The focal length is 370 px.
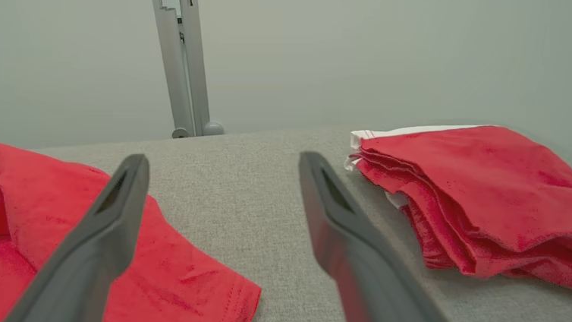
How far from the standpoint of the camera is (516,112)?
815 millimetres

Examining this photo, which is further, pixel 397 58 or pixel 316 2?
pixel 397 58

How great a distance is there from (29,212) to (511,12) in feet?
2.603

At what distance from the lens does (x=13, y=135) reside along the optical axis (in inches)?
26.52

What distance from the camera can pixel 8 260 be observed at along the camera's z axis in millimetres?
216

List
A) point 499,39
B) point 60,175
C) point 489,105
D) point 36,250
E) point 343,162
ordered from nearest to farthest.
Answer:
point 36,250, point 60,175, point 343,162, point 499,39, point 489,105

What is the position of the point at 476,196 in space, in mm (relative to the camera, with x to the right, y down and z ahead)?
(113, 21, 254)

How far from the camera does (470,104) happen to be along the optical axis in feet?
2.603

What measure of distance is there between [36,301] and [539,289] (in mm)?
285

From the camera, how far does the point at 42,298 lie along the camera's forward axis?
0.061m

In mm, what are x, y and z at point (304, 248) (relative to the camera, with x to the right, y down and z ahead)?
(12, 62, 279)

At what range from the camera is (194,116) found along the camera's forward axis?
72.6 centimetres

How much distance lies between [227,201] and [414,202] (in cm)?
14.2

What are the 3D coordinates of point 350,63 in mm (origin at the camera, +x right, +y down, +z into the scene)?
(117, -180, 715)

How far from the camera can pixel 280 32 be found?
666 millimetres

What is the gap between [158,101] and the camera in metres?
0.690

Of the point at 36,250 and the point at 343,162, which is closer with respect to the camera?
the point at 36,250

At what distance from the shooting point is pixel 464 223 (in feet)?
0.794

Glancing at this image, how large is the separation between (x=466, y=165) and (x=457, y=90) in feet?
1.750

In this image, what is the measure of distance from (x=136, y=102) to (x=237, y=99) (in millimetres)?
196

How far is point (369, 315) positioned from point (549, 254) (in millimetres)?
228

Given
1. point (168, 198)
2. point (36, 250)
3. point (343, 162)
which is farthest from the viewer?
point (343, 162)

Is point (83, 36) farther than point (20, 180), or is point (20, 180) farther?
point (83, 36)
